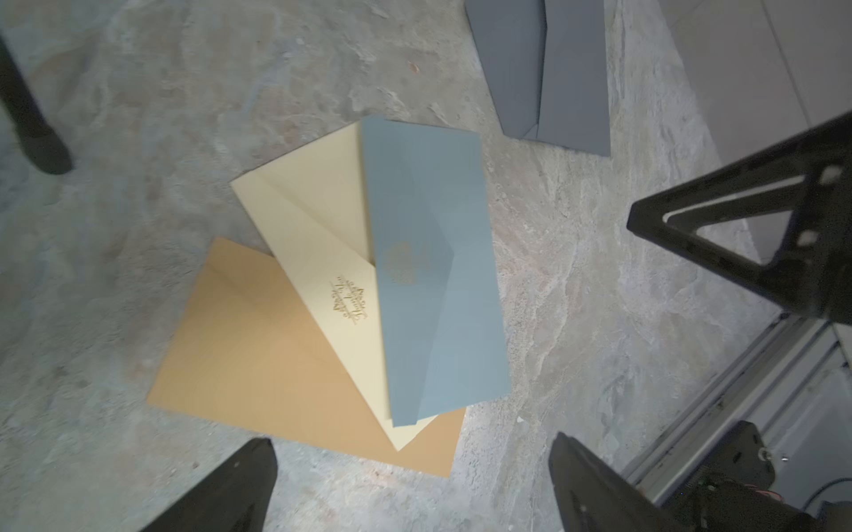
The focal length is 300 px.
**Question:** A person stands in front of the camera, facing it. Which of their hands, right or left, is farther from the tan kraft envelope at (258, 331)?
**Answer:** left

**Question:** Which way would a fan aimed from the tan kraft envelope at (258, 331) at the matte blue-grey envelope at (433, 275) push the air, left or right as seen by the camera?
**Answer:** right

